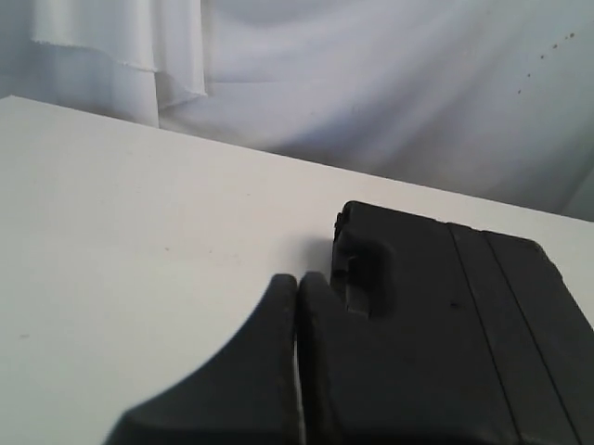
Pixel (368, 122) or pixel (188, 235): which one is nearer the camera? pixel (188, 235)
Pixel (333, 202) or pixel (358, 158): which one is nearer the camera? pixel (333, 202)
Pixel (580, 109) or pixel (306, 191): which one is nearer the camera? pixel (306, 191)
